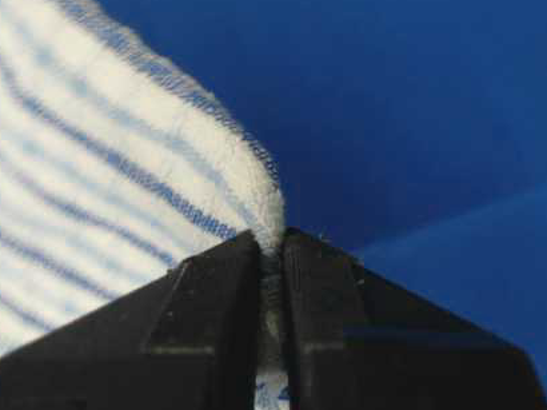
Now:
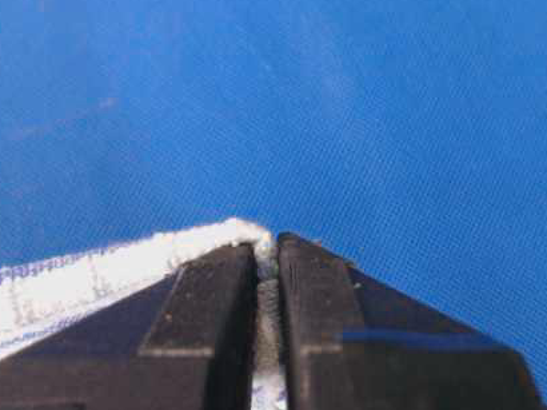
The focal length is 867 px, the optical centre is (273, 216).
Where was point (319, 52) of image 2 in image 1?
out of view
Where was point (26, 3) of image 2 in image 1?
out of view
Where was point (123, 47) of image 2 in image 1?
out of view
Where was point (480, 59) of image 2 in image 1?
out of view
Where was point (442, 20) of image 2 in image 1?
out of view
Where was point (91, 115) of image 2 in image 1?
out of view
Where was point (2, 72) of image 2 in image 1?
out of view
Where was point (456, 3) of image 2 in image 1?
out of view
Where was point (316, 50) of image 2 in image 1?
out of view
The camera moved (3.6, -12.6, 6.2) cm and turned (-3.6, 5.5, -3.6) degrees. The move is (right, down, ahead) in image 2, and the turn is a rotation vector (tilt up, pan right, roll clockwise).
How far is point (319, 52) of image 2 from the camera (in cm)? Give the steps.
Match in image 1: out of view, so can't triangulate
Depth by eye ≈ 26.2 cm
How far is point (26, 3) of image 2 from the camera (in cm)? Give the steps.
Match in image 1: out of view, so can't triangulate
Depth by eye ≈ 25.7 cm
